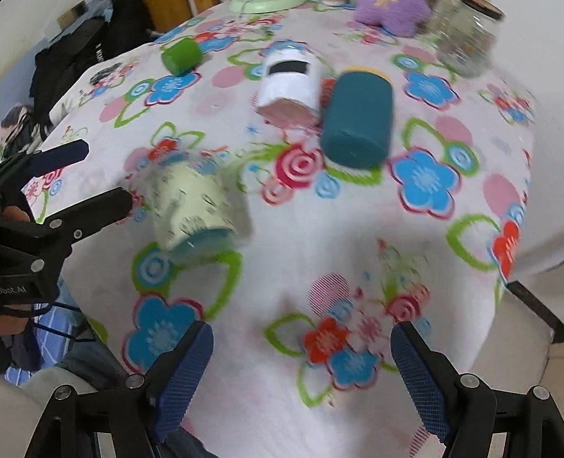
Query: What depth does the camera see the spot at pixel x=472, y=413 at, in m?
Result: The spot at pixel x=472, y=413 has a depth from the camera of 0.048 m.
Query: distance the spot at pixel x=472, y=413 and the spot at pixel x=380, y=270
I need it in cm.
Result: The actual distance between the spot at pixel x=472, y=413 and the spot at pixel x=380, y=270 is close to 17.4 cm.
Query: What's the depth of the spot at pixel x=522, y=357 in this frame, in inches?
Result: The distance between the lens and the spot at pixel x=522, y=357 is 27.7 in.
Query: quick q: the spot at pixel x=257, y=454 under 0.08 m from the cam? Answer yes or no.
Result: no
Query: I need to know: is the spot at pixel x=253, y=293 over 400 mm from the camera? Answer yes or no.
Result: no
